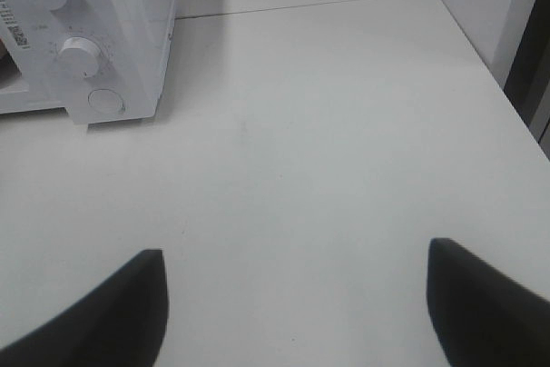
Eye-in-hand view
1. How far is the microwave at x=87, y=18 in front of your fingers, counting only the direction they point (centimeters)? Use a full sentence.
In the pointing direction, the distance still to close between the jaws and the microwave at x=87, y=18 is 34.8 cm.
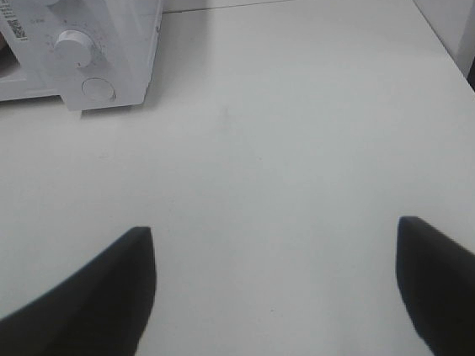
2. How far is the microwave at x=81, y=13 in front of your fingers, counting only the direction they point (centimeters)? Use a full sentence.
In the pointing direction, the distance still to close between the jaws and the microwave at x=81, y=13 is 34.8 cm.
